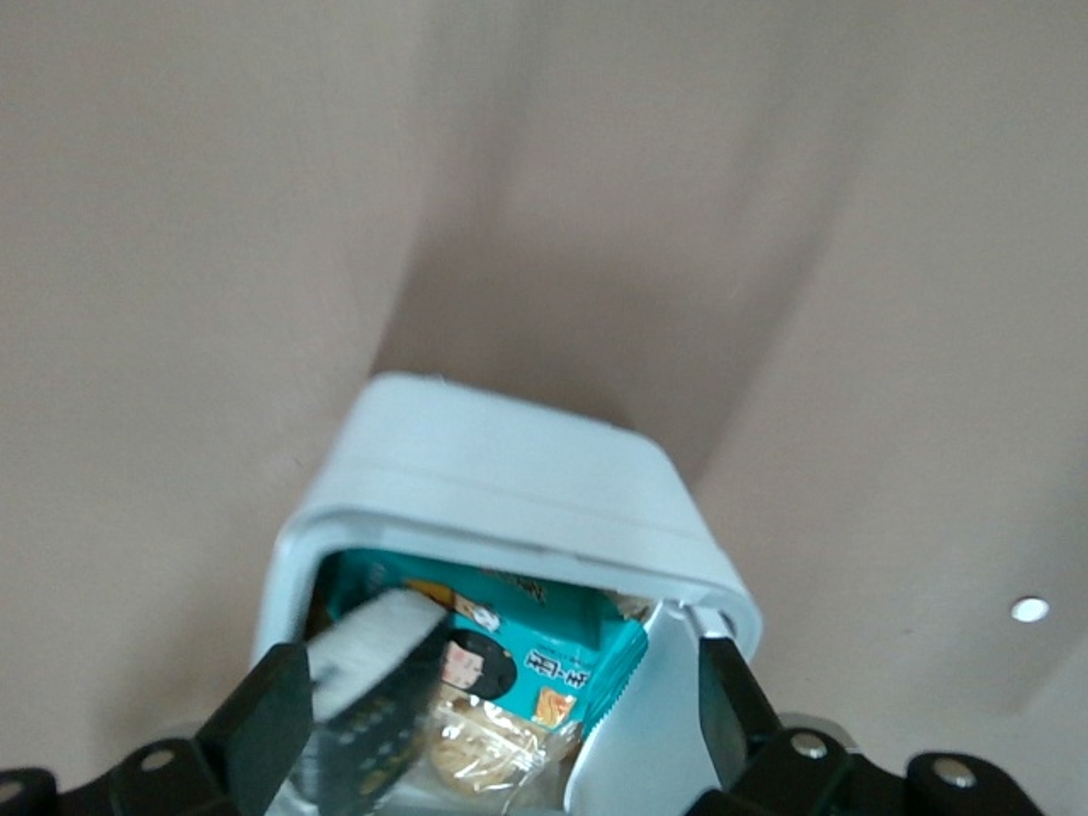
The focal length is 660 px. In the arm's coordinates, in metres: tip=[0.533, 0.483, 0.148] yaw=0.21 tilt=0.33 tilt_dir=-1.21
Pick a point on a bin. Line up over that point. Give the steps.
Bin: pixel (447, 471)
Spot straight below the gripper: (504, 570)
Offset right in the image ≈ -0.017 m
Offset up in the image ≈ 0.014 m
Image right, in the arm's axes = (cos(yaw), sin(yaw)) = (cos(0.21), sin(0.21)) = (0.978, 0.208)
Image up, in the arm's axes = (-sin(yaw), cos(yaw)) = (-0.208, 0.978)
Move = offset right × image right + offset up × image up = -0.017 × (0.978, 0.208) + 0.014 × (-0.208, 0.978) = (-0.020, 0.010) m
Target = tip + move = (0.533, 0.483) + (-0.020, 0.010) = (0.513, 0.493) m
Length of the move = √((-0.020)² + 0.010²) = 0.022 m
Lined up before moving (within 0.02 m)? 0.022 ≥ 0.02, so no
